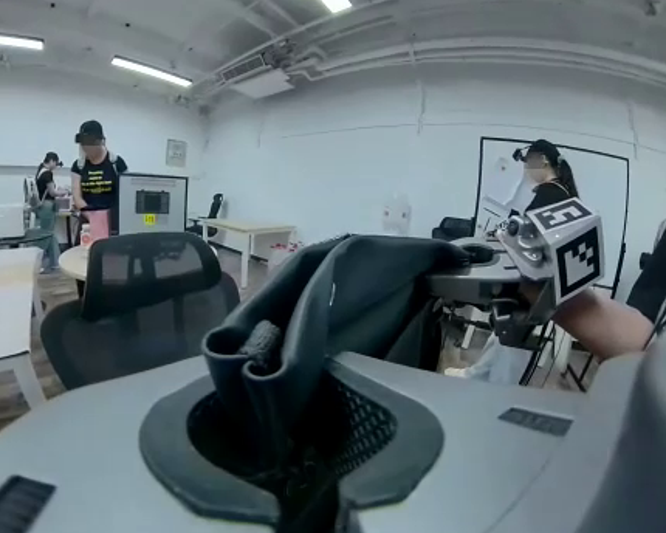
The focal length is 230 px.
Question: What is the depth value of the spot at pixel (367, 209)?
Answer: Roughly 2.92m.

Question: Tell me how far into the scene the spot at pixel (409, 109) sits, measured from the camera.
Answer: Roughly 2.44m.

Question: In this picture, how far from the camera is the spot at pixel (335, 113)?
Answer: Roughly 2.88m.

Question: The spot at pixel (302, 186) vs the spot at pixel (485, 147): how much deeper into the scene is the first?
Answer: Roughly 1.86m.

Question: If I'm looking through this camera, how far away is the spot at pixel (381, 84)?
Answer: Roughly 2.51m.

Question: How far from the camera would you say the spot at pixel (279, 61) is?
Answer: Roughly 2.45m.

Question: Compute the norm of the vector from the spot at pixel (302, 186) to the spot at pixel (381, 84).
Answer: Roughly 1.81m.

